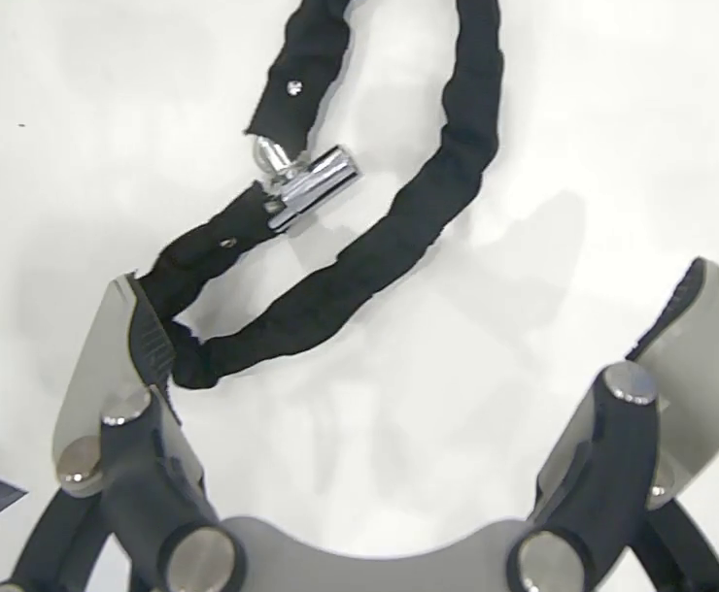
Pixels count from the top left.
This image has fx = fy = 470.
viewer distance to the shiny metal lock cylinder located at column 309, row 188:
21.5 centimetres
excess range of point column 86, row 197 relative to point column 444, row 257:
3.4 centimetres
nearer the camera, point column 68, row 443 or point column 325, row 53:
point column 68, row 443
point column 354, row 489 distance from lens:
27.2 centimetres
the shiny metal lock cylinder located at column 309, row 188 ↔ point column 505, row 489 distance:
18.8 centimetres
